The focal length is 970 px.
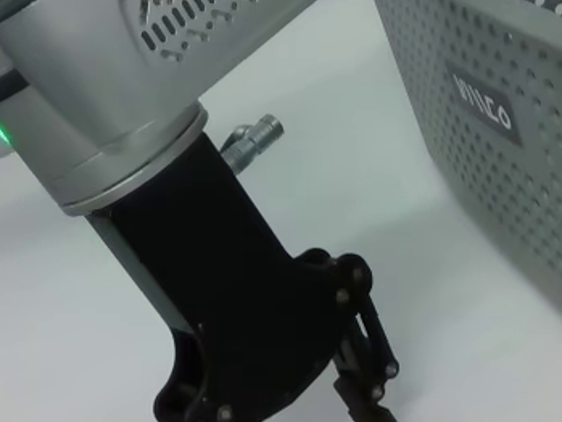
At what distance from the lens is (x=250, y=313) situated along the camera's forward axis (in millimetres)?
313

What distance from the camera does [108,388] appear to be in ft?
1.61

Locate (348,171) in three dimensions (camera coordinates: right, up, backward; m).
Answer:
(0.040, 0.023, -0.573)

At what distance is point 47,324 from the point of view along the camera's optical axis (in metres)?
0.56

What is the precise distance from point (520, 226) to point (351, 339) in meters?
0.09

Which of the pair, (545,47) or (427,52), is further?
(427,52)

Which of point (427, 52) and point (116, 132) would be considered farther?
point (427, 52)

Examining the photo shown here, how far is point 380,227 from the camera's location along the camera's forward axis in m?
0.52

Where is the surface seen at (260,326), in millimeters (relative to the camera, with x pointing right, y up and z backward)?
(-7, -37, -315)

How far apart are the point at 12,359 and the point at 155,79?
324 mm

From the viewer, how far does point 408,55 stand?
0.46 meters

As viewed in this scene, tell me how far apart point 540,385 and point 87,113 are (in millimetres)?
221

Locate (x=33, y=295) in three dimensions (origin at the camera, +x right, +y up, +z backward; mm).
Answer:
(-151, -52, -594)

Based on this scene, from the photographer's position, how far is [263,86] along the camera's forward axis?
0.71m

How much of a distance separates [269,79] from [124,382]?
30.0cm

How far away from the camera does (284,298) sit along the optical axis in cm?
31.8

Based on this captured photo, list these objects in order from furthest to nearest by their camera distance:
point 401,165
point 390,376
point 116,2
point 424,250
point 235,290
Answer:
point 401,165, point 424,250, point 390,376, point 235,290, point 116,2

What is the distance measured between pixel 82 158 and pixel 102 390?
0.24m

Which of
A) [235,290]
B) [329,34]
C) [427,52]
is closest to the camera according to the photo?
[235,290]

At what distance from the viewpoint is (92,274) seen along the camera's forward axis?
0.59 metres

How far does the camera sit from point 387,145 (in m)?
0.58

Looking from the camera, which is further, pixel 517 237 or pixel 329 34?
pixel 329 34

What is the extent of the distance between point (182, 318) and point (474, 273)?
0.646 feet
